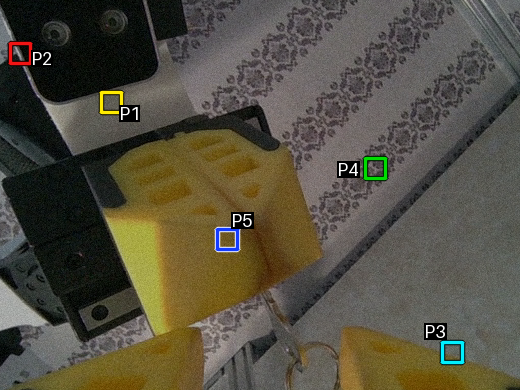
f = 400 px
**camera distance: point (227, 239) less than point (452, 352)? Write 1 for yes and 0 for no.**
1

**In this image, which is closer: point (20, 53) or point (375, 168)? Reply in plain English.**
Going with point (20, 53).

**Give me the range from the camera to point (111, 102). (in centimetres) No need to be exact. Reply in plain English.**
It's about 15 centimetres away.

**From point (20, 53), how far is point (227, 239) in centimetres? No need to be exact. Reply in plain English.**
I'd say 9 centimetres.

